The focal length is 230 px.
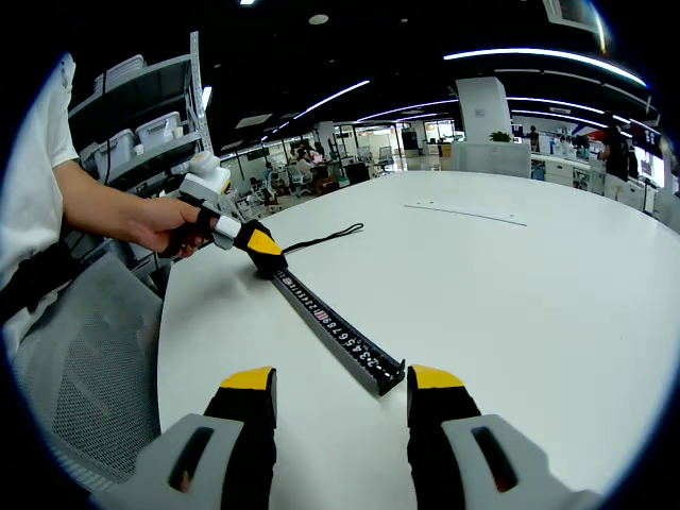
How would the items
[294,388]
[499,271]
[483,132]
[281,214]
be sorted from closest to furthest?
[294,388] → [499,271] → [281,214] → [483,132]

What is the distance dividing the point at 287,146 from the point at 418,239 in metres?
6.183

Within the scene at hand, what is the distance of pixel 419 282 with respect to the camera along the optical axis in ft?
0.827

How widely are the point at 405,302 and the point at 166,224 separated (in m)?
0.314

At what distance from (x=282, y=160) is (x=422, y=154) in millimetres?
3859

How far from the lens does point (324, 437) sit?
11.8cm

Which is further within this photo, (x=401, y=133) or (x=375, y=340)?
(x=401, y=133)

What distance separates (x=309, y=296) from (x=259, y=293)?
0.096 m

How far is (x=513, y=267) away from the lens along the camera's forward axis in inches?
8.91

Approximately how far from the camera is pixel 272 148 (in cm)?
531.0

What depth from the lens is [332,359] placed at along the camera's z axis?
181 millimetres

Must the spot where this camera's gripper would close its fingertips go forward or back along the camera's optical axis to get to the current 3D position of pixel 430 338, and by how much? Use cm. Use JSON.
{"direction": "forward", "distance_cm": 5.1}

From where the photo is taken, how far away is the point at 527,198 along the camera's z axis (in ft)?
1.435

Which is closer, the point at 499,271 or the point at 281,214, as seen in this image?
the point at 499,271

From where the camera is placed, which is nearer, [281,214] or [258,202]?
[281,214]

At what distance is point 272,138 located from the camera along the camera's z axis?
523.5cm

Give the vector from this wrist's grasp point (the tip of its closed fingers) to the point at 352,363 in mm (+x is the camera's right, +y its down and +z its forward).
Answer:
(3, 21, 47)

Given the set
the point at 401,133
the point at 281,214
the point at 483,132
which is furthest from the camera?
the point at 401,133

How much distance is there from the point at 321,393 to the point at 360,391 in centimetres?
3.1

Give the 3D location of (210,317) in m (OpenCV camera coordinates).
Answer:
(-0.189, 0.076, 0.273)

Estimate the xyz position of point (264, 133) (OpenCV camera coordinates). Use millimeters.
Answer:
(-2173, -3557, 5092)

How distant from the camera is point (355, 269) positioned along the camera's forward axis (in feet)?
1.015

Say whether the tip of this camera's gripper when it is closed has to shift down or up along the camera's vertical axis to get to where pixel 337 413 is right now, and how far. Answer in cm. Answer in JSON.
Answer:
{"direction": "down", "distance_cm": 4.5}

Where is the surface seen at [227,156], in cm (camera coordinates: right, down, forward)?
(-316.5, -292.8, 503.6)

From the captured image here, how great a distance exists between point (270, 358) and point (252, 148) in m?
6.431

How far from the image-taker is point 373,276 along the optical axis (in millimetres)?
283

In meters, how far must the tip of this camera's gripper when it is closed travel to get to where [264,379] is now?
0.056
